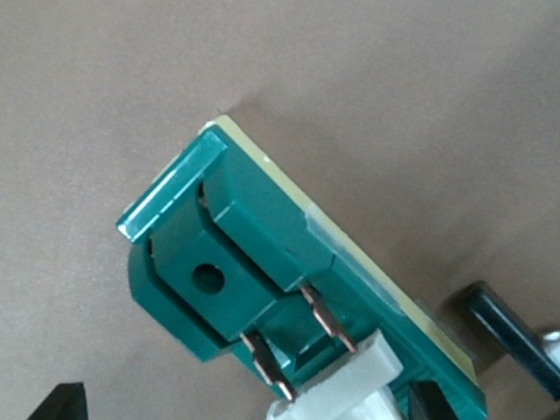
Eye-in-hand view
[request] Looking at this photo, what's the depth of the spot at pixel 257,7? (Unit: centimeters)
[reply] about 16.1cm
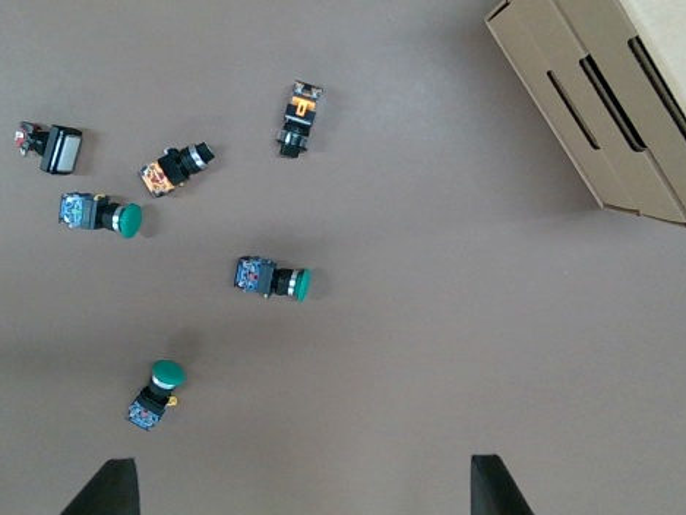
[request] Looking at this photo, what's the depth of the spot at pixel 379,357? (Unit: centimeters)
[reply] about 65.8cm
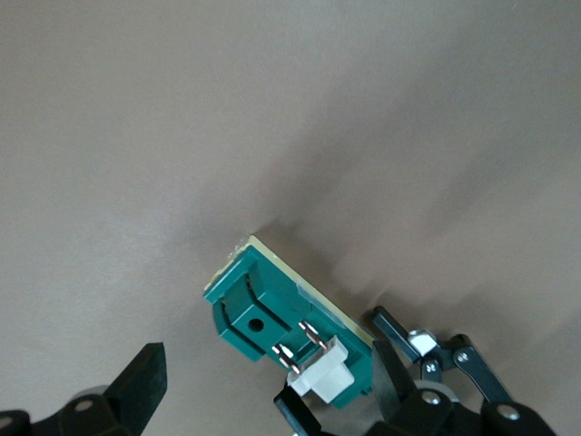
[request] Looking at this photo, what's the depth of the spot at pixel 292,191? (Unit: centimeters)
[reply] about 21.7cm
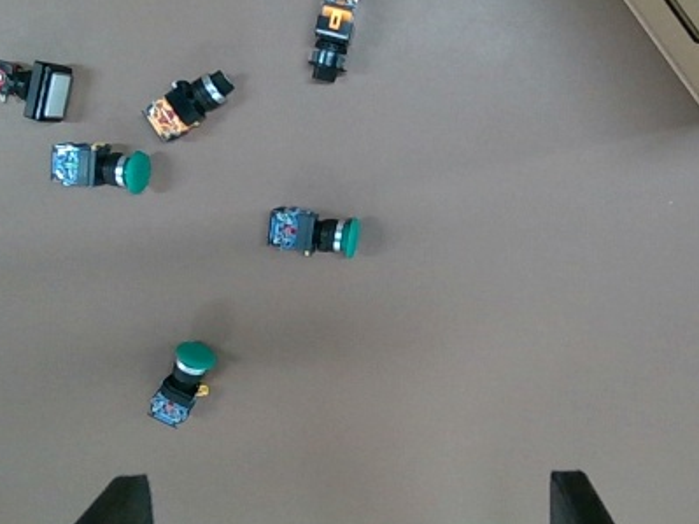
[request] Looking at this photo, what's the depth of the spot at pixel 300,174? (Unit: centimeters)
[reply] about 62.2cm
